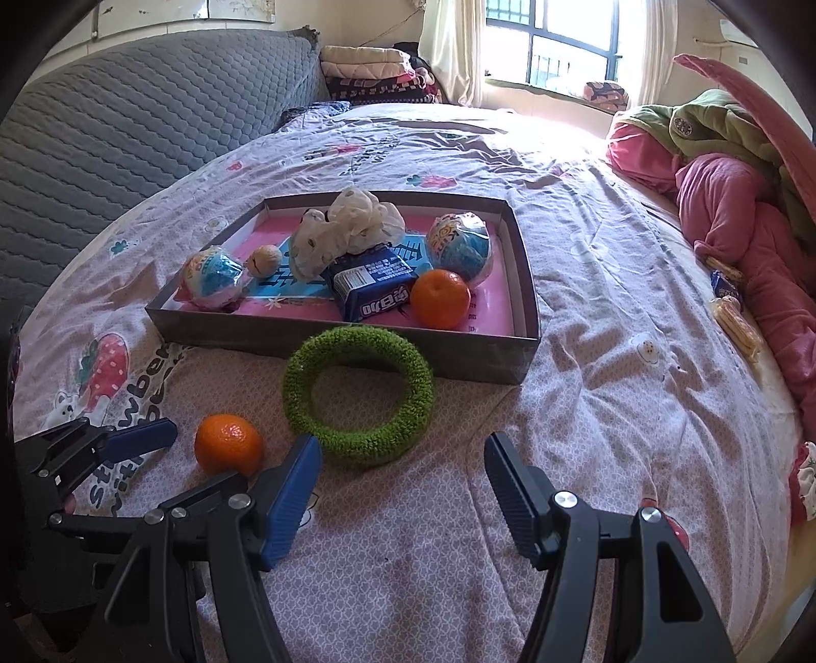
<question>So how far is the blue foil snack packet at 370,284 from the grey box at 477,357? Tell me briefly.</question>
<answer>87 millimeters or so.</answer>
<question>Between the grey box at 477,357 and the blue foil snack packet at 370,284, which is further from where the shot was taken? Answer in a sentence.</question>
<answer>That's the blue foil snack packet.</answer>
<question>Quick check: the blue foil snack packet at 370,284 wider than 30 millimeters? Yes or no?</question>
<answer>Yes</answer>
